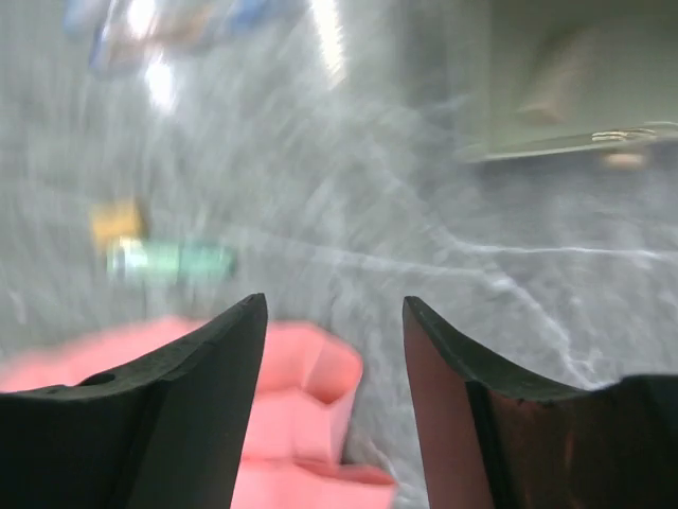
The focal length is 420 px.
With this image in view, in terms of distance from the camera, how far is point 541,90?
0.953 ft

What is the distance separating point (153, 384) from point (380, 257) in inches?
9.72

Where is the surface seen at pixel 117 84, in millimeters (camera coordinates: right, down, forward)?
(-148, -108, 266)

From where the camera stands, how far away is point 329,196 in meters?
0.296

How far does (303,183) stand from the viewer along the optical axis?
29.3 centimetres

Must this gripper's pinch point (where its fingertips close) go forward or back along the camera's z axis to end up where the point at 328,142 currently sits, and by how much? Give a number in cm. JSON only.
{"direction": "forward", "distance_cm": 13.8}

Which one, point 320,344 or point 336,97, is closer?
point 336,97

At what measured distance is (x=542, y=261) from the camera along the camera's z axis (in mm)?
324

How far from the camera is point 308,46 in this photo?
270 millimetres

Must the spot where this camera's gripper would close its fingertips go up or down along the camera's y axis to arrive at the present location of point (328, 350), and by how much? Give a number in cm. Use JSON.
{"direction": "down", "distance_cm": 5.6}

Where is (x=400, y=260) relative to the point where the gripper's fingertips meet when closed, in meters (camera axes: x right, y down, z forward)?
(0.046, -0.012, 0.164)

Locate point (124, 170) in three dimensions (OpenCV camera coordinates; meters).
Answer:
(-0.151, -0.055, 0.280)

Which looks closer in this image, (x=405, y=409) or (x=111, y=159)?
(x=111, y=159)

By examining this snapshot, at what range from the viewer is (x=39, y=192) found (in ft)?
0.913

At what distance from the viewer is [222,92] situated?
27.3cm

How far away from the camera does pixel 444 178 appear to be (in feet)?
0.986

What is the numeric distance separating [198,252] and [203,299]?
3.6 centimetres

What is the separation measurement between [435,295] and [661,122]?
0.209m

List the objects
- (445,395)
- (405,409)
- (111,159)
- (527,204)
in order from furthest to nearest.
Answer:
(405,409) > (527,204) > (111,159) > (445,395)

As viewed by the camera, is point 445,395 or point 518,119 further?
point 518,119

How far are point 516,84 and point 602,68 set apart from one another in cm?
6.3

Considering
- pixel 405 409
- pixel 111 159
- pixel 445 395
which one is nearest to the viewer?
pixel 445 395

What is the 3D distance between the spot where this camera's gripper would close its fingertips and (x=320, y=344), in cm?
17.2

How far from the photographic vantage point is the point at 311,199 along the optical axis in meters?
0.296

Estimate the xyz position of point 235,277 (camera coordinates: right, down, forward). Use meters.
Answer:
(-0.082, 0.018, 0.305)

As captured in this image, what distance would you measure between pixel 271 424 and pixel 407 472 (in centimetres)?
13.9

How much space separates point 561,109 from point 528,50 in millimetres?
49
